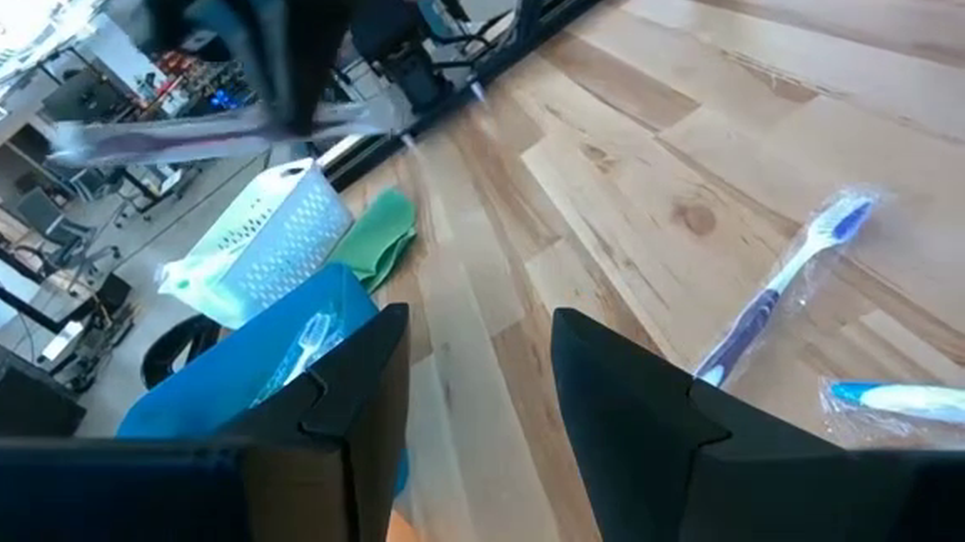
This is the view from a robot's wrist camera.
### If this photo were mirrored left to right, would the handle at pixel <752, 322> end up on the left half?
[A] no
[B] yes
B

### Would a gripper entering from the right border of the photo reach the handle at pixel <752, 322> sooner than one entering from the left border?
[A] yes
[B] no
A

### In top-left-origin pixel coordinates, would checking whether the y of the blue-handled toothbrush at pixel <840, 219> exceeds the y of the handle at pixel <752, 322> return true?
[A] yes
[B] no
B

